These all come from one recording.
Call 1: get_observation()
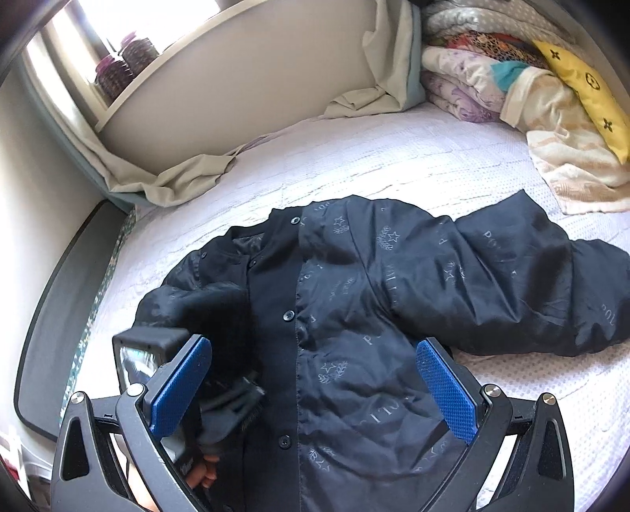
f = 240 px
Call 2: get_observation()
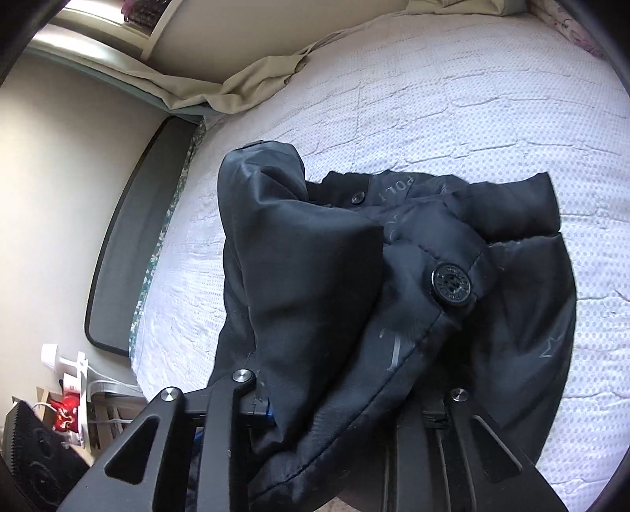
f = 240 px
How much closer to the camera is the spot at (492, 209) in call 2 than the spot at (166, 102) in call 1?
48.8 cm.
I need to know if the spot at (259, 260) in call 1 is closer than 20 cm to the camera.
No.
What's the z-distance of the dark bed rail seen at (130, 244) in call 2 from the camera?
78.2 cm.
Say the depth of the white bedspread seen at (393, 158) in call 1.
41.8 cm.
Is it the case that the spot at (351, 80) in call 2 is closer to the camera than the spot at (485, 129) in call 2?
No.
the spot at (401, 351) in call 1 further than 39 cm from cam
No.
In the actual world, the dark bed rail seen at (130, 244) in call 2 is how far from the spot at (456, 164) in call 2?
106.2 cm.
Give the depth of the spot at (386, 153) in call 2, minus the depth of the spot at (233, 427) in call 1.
11.5 cm.
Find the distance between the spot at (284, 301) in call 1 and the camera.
31.2 cm.
